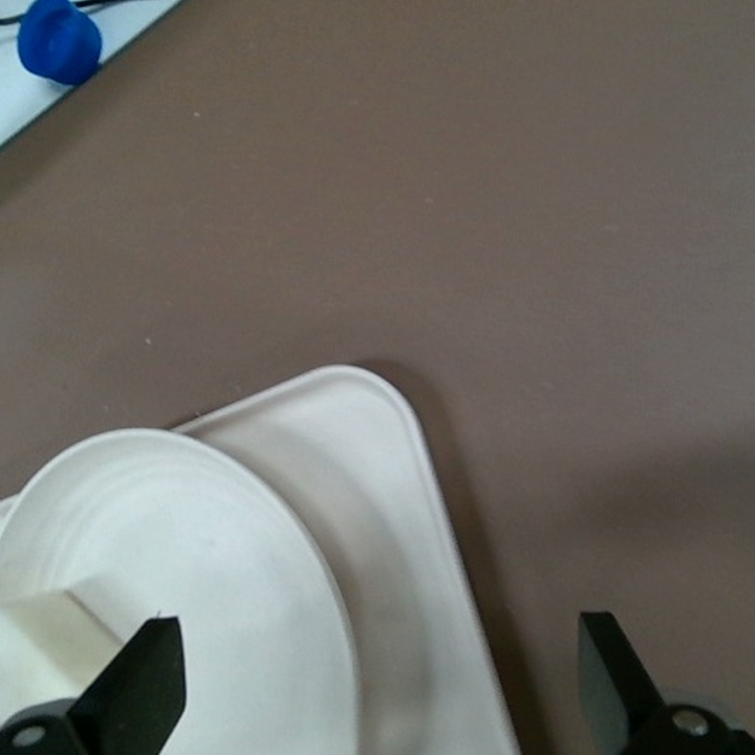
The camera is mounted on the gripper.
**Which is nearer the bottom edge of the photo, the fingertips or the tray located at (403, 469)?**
the fingertips

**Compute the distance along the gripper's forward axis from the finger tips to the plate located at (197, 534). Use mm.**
125 mm

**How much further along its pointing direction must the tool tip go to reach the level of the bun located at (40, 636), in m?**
0.120 m

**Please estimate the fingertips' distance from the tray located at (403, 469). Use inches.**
3.8 in

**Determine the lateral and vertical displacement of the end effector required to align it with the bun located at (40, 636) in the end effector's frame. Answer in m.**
0.156 m to the left, then 0.065 m down

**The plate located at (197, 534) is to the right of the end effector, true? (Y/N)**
N

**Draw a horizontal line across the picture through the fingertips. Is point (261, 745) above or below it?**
below

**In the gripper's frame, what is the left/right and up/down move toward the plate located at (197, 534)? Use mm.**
87 mm to the left, then 21 mm down

